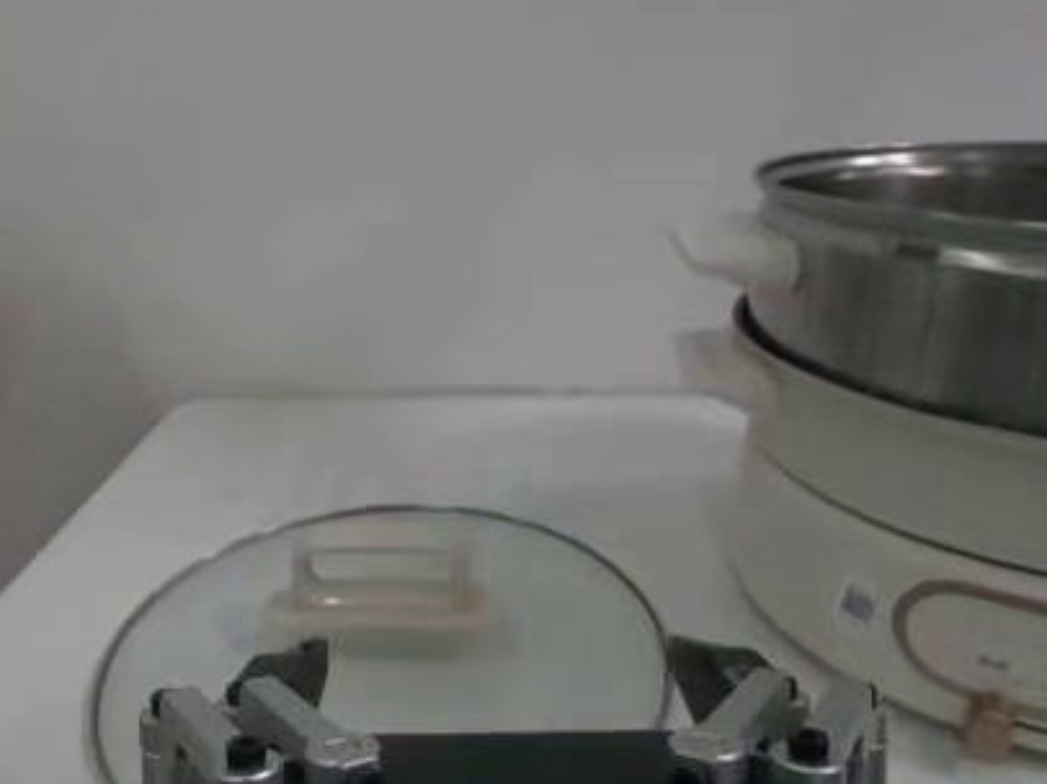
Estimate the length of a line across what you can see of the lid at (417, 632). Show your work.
Real size: about 29.1 cm
Edges: (94, 685), (644, 595)
Size in the image = sqrt((644 - 94)^2 + (685 - 595)^2) = 557 px
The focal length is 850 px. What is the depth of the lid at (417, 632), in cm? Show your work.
Depth = focal length * real size / size in the image = 850 * 29.1 / 557 = 44.4 cm
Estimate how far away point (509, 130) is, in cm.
66.9
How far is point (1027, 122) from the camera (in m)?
0.647
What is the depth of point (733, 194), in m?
0.680
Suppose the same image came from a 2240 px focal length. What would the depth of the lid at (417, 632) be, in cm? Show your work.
Depth = focal length * real size / size in the image = 2240 * 29.1 / 557 = 117.0 cm
